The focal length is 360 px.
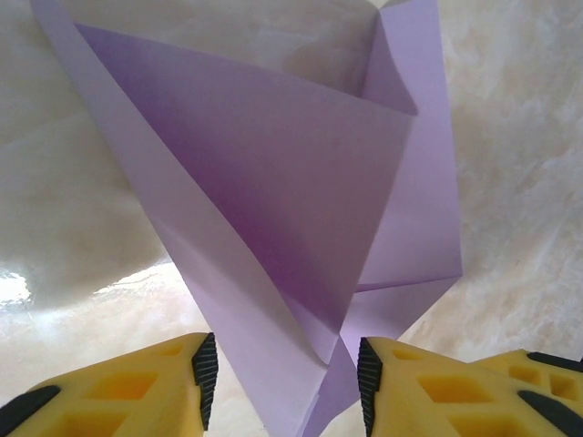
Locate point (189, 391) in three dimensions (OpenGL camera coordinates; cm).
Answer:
(-1.9, -3.4, -7.2)

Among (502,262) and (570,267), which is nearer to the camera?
(502,262)

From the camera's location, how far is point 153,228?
4.15 inches

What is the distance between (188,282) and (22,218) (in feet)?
0.157

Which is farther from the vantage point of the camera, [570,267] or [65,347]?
[570,267]

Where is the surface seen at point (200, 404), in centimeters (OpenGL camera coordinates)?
(-1.9, -4.1, -8.0)

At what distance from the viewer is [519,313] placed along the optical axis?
0.925ft

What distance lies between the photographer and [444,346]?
0.234 metres

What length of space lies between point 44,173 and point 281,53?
7.1 centimetres

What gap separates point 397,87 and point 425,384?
0.103m

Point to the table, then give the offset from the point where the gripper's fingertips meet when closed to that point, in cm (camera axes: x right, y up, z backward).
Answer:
(73, 300), offset (-6.2, 1.2, -0.8)

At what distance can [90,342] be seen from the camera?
10.9 cm

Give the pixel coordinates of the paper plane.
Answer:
(273, 182)

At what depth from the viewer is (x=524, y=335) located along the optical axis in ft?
1.011

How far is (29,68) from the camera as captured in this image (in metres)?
0.078

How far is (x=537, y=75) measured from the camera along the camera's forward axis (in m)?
0.175

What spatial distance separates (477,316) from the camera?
244 mm

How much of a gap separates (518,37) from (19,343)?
21.9cm

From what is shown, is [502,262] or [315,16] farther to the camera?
[502,262]
